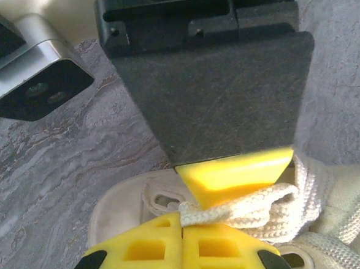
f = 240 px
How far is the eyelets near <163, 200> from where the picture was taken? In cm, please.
14.6 cm

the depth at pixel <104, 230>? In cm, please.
15.3 cm

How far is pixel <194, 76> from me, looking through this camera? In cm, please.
6.2 cm

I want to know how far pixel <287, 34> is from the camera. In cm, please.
6.1 cm

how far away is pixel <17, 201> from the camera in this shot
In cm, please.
26.4 cm

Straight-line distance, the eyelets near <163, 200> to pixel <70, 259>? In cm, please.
13.0 cm

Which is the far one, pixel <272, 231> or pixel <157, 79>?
pixel <272, 231>

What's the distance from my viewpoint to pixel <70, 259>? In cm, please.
21.1 cm

